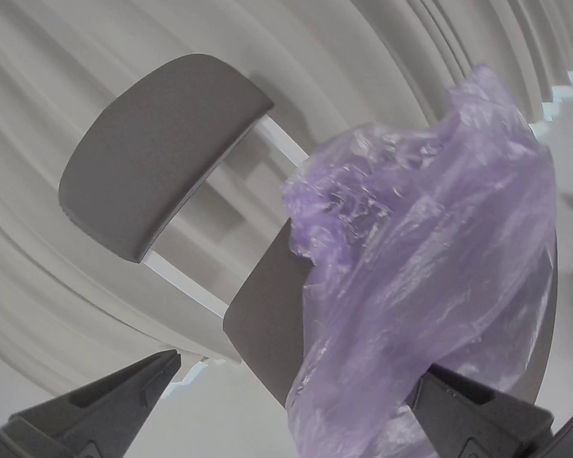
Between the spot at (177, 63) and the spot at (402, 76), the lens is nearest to the spot at (177, 63).
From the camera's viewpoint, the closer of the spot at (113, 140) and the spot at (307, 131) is the spot at (113, 140).
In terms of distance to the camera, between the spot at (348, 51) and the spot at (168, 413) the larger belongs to the spot at (168, 413).
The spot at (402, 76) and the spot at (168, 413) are 175 centimetres apart.
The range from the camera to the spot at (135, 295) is 62 centimetres.
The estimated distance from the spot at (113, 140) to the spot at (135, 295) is 57 centimetres.
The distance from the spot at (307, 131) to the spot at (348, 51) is 22 centimetres.
